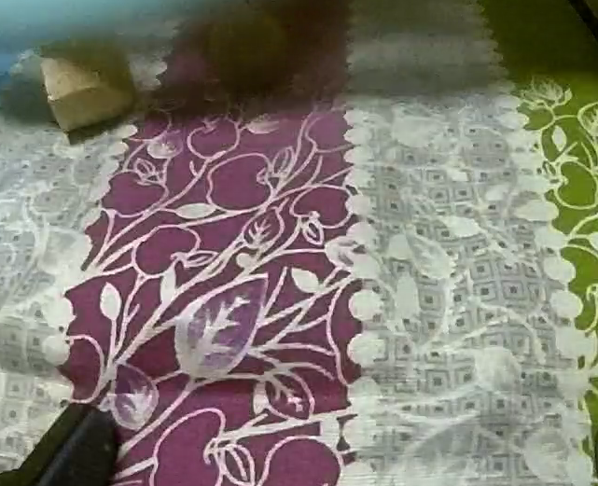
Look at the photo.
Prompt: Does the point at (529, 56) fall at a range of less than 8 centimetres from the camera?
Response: no

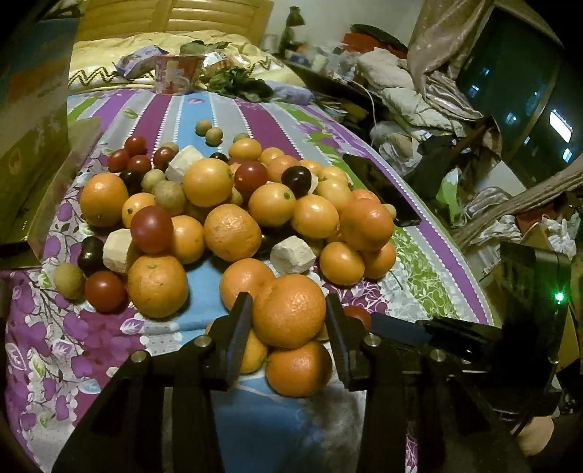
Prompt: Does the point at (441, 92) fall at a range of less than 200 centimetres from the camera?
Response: yes

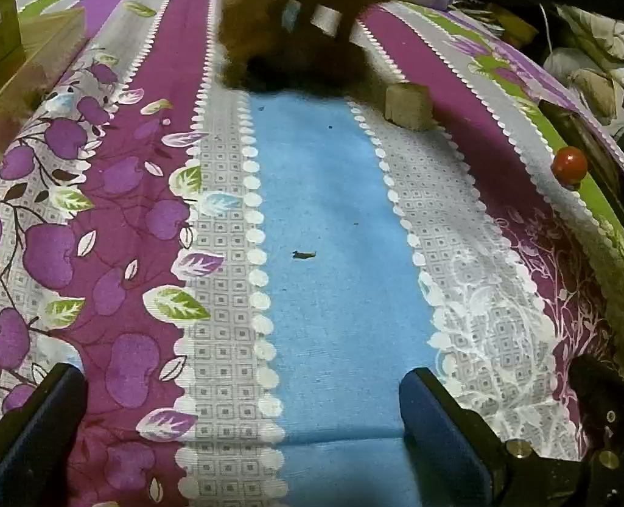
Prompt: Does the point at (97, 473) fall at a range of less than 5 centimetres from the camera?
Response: no

